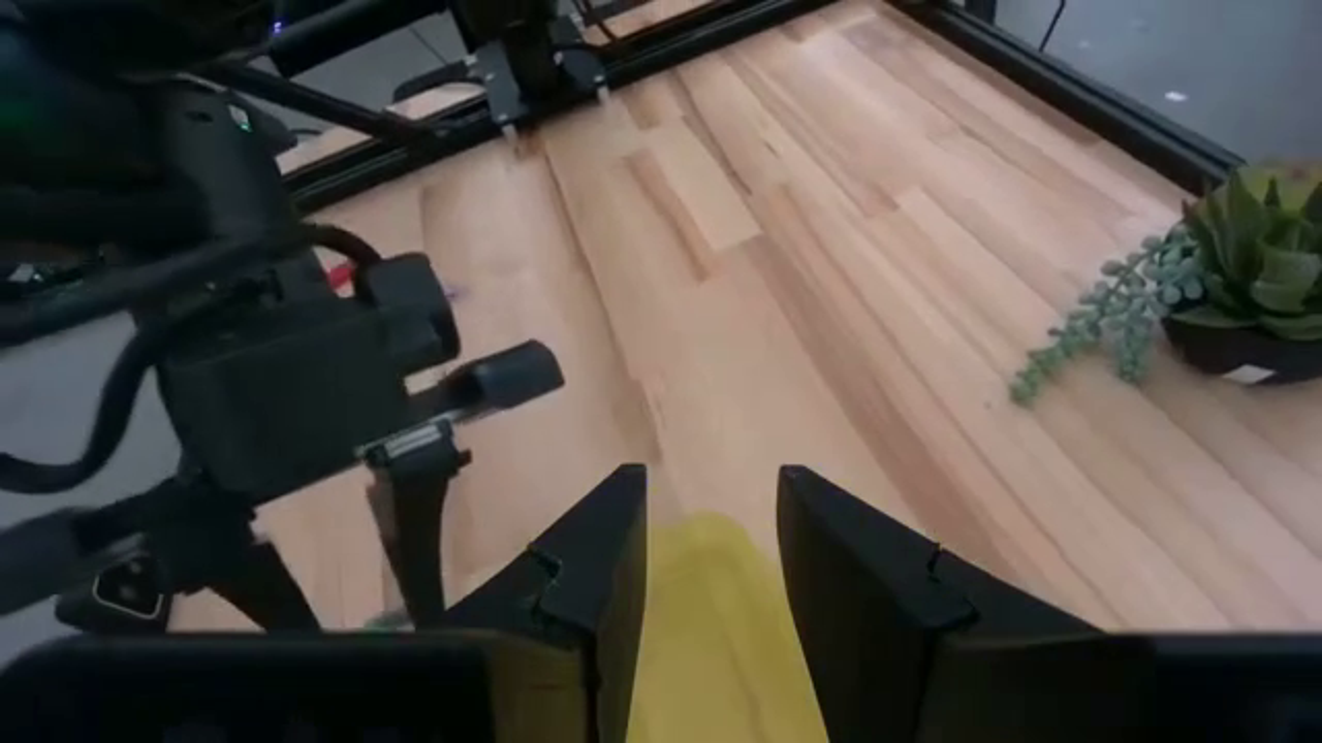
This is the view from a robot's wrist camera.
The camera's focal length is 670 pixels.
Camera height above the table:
34.0 cm
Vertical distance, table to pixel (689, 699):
0.0 cm
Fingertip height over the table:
24.4 cm
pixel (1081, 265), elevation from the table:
0.0 cm
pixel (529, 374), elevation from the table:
16.5 cm
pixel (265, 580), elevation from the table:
17.3 cm
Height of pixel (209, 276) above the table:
24.3 cm
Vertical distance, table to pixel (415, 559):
14.2 cm
